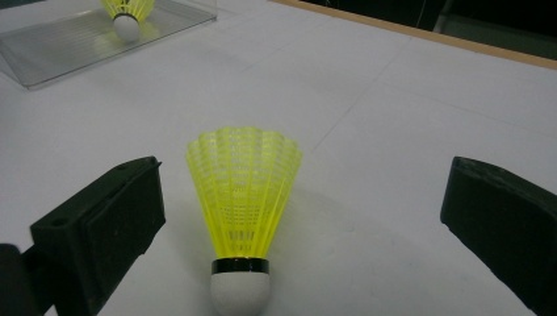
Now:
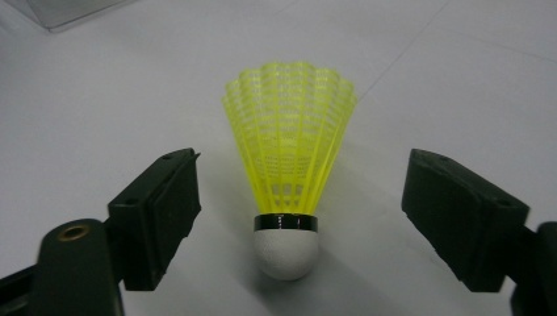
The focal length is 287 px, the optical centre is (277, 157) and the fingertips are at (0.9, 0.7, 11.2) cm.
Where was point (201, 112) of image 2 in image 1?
[170, 164]
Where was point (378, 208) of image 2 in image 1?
[327, 249]
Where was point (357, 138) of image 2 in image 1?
[311, 185]
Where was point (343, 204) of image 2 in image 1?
[296, 246]
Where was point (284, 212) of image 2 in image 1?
[237, 255]
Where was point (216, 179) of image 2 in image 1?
[181, 226]
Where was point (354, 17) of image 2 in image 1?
[310, 75]
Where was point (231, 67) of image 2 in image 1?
[201, 120]
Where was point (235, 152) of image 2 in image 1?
[197, 202]
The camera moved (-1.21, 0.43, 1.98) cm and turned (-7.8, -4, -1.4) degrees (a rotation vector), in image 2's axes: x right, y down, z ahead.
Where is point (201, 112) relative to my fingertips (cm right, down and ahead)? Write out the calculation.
Same point in image 1: (170, 164)
Lens distortion: small
Without the rotation = (170, 164) rotated by (7.8, 4, 1.4) degrees = (192, 123)
Shift in y = 123 - 112 = 11 px
Pixels from centre = 123 - 157 = -34 px
Depth = (focal length * move down - pixels from centre * move ahead) / shift = (287 * 0.43 - (-34) * 1.98) / 11 = (123.41 - (-67.32)) / 11 = 190.73 / 11 = 17.3 cm
Right of the camera = (x - centre x) * depth / focal length = (201 - 277) * 17.3 / 287 = -4.6 cm
Down from the camera = (y - centre y) * depth / focal length = (112 - 157) * 17.3 / 287 = -2.7 cm
From the fingertips = (right, down, depth) - fingertips = (-4.6, -2.7, 17.3) - (0.9, 0.7, 11.2) = (-5.5, -3.4, 6.1) cm
Is that point where the fingertips would close? no
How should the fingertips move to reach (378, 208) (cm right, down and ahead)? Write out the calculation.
Same point in image 1: (327, 249)
Lens distortion: small
Without the rotation = (327, 249) rotated by (7.8, 4, 1.4) degrees = (344, 210)
Shift in x = 344 - 378 = -34 px
Pixels from centre = 344 - 277 = 67 px
Depth = (focal length * move right - pixels from centre * move ahead) / shift = (287 * (-1.21) - 67 * 1.98) / (-34) = (-347.27 - 132.66) / (-34) = -479.93 / (-34) = 14.1 cm
Right of the camera = (x - centre x) * depth / focal length = (378 - 277) * 14.1 / 287 = 5.0 cm
Down from the camera = (y - centre y) * depth / focal length = (208 - 157) * 14.1 / 287 = 2.5 cm
From the fingertips = (right, down, depth) - fingertips = (5.0, 2.5, 14.1) - (0.9, 0.7, 11.2) = (4.1, 1.8, 2.9) cm
Is that point where the fingertips would close? no
